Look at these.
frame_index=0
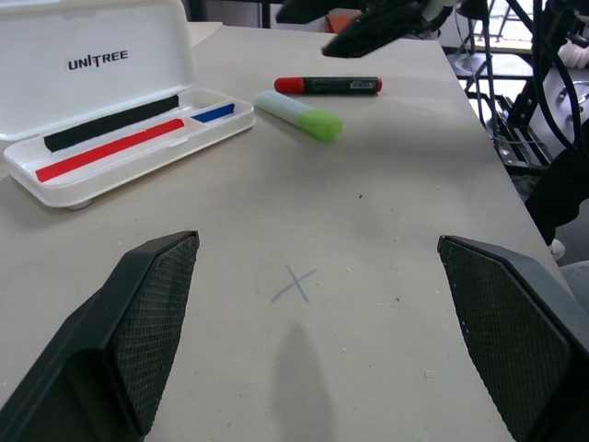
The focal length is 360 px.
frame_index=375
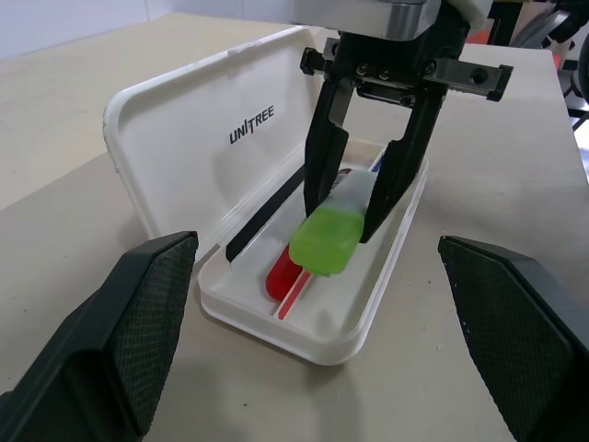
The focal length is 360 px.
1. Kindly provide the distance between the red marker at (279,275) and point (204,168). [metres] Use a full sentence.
The direct distance between the red marker at (279,275) and point (204,168) works out to 0.072 m.
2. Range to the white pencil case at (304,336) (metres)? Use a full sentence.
Judging by eye, the white pencil case at (304,336) is 0.155 m from the camera.
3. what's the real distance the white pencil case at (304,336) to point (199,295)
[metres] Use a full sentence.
The distance from the white pencil case at (304,336) to point (199,295) is 0.067 m.
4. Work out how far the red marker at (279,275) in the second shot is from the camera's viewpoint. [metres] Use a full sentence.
From the lens, the red marker at (279,275) in the second shot is about 0.191 m away.
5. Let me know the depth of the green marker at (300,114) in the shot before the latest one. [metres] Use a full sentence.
Measured from the camera, the green marker at (300,114) in the shot before the latest one is 0.342 m away.
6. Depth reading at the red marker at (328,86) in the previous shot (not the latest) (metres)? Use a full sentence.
From where the picture was taken, the red marker at (328,86) in the previous shot (not the latest) is about 0.428 m away.
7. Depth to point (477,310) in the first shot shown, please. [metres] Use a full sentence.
The photo places point (477,310) in the first shot shown at a depth of 0.083 m.
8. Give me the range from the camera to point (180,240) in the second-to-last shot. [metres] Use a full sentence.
Measured from the camera, point (180,240) in the second-to-last shot is 0.090 m away.
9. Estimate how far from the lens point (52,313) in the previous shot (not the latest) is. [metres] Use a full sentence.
In camera coordinates, point (52,313) in the previous shot (not the latest) has a depth of 0.179 m.
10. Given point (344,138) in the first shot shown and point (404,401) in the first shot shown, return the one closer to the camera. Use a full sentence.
Of the two, point (344,138) in the first shot shown and point (404,401) in the first shot shown, the one nearest the camera is point (404,401) in the first shot shown.
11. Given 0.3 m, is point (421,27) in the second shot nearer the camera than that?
Yep
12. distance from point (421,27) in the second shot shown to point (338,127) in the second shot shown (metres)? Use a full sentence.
A straight line from point (421,27) in the second shot shown to point (338,127) in the second shot shown would be 0.072 m long.
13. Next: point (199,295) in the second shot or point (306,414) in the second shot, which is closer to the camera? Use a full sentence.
Weighing point (199,295) in the second shot against point (306,414) in the second shot for camera distance, the nearer is point (306,414) in the second shot.
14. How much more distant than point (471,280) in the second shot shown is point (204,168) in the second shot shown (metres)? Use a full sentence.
Relative to the camera, point (204,168) in the second shot shown is deeper than point (471,280) in the second shot shown by 0.113 m.
